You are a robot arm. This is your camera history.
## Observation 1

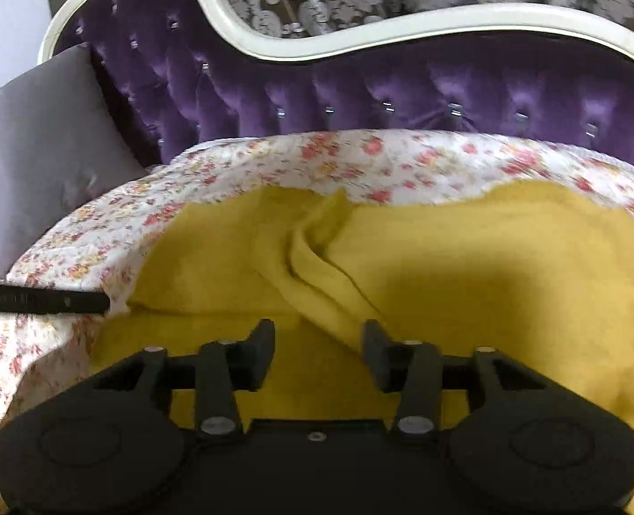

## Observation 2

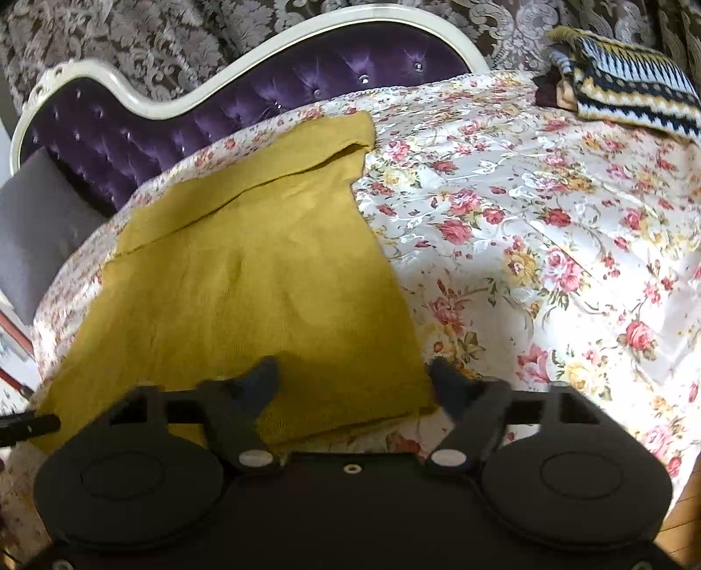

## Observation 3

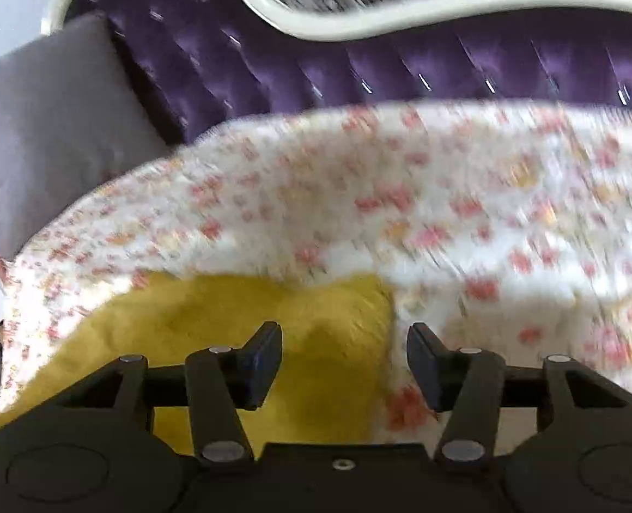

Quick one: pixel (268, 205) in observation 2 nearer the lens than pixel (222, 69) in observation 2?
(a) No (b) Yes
(b)
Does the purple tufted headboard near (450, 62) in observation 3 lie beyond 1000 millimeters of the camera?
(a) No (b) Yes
(a)
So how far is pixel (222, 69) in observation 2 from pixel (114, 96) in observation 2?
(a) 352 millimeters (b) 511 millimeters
(a)
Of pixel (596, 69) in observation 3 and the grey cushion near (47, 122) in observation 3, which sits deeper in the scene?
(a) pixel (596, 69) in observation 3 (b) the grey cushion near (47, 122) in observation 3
(b)
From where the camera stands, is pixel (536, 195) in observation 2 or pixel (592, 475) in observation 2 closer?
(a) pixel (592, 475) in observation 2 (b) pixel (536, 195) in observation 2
(a)
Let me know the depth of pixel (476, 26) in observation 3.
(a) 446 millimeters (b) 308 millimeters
(a)
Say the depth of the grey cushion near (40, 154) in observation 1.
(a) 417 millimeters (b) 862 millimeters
(a)
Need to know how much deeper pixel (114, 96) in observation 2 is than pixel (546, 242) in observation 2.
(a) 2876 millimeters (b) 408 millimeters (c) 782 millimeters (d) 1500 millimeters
(b)
